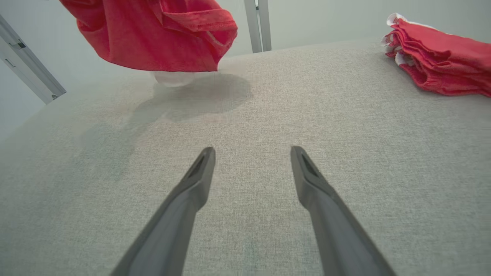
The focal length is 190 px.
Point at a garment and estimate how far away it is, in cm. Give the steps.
Position in the image: (169, 35)
Edges: (84, 36), (236, 36)
Size in the image = 236 − 84 = 152 px
Actual size ≈ 20.2 cm
Distance from the camera = focal length × actual size / size in the image = 190 × 20.2 / 152 = 25.2 cm
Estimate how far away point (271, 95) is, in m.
0.286
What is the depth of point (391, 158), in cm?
18.6
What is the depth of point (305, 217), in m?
0.168
